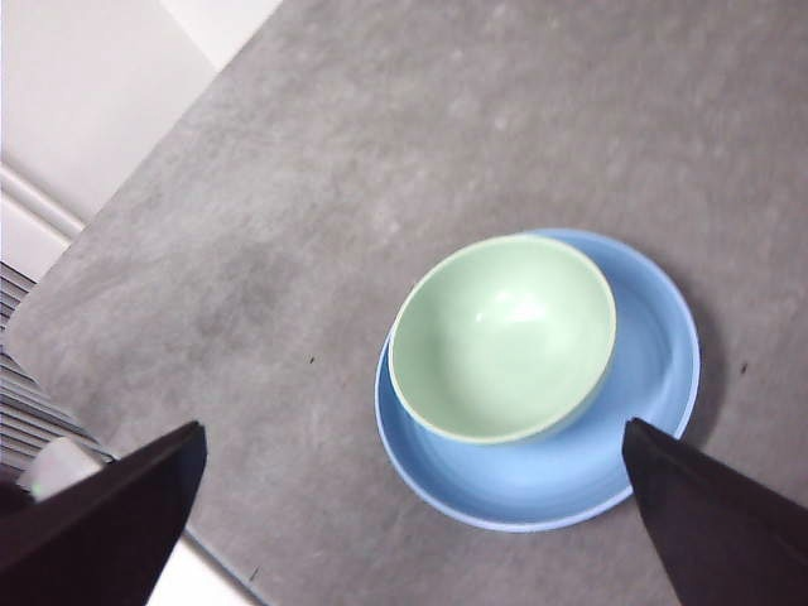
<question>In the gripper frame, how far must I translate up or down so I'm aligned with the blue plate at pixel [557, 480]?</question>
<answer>Down: 140 millimeters</answer>
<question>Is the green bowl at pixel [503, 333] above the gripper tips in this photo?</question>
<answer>Yes</answer>
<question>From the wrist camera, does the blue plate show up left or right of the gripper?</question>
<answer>Right</answer>
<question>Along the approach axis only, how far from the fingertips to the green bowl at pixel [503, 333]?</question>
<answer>250 millimeters</answer>
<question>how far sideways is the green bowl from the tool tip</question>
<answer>Right: 60 millimeters</answer>
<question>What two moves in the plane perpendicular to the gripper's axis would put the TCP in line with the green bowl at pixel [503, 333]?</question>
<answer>Right: 60 millimeters / down: 89 millimeters</answer>
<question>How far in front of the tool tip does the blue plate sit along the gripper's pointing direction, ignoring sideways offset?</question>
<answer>160 millimeters</answer>
